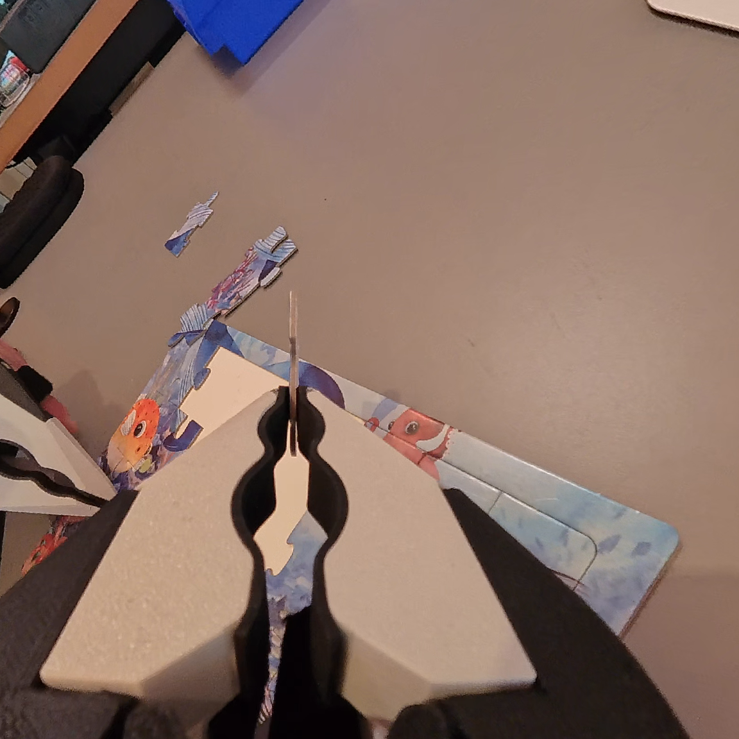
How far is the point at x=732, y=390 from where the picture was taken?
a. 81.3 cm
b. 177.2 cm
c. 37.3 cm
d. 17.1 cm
d
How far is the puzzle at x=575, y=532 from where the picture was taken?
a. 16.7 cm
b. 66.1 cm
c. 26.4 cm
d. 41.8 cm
a
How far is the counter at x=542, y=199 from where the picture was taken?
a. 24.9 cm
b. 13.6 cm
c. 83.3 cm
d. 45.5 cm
a
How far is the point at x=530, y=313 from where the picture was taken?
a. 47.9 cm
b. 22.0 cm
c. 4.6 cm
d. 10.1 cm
b
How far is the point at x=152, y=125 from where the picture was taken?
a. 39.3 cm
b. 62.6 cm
b
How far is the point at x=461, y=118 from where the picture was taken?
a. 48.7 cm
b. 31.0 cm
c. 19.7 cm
b
